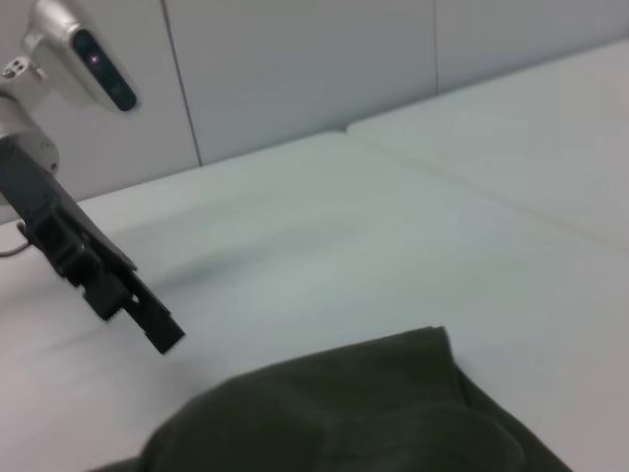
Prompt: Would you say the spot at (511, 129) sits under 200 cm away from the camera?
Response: Yep.

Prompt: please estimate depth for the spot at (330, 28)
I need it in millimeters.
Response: About 919 mm.

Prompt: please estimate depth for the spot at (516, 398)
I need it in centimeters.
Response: Maybe 41.5 cm.

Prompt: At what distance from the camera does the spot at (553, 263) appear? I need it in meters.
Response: I'd estimate 0.549 m.

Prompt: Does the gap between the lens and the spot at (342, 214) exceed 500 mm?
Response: Yep.

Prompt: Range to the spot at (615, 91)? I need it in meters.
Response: Maybe 0.929 m.

